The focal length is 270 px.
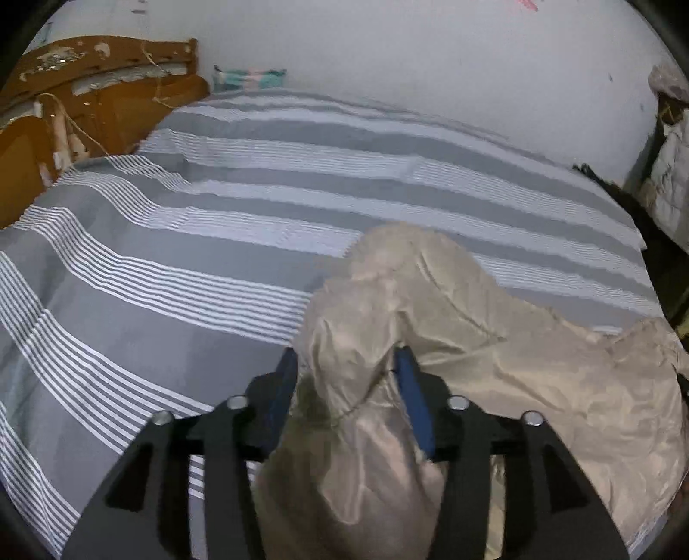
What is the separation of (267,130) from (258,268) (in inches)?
22.26

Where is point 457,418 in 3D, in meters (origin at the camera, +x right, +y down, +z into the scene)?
(0.033, 0.040, 0.066)

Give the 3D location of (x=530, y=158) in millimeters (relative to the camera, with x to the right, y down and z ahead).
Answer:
(694, -467, 738)

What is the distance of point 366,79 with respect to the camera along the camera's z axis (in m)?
1.012

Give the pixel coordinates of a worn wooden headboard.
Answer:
[86, 99]

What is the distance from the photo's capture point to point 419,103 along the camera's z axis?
3.467 feet

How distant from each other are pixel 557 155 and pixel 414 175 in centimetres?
120.9

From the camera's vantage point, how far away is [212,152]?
0.660m

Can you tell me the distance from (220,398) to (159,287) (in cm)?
19.7

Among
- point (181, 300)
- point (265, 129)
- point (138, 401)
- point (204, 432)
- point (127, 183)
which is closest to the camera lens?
point (204, 432)

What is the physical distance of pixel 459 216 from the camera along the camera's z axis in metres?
0.600

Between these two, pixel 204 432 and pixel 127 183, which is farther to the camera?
pixel 127 183

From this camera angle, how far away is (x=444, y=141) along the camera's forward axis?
706 mm

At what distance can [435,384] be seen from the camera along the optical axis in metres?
0.085

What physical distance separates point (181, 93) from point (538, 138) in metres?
1.867

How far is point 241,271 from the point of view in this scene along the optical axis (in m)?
0.349

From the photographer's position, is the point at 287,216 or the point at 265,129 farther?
the point at 265,129

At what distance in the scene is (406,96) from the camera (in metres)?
1.042
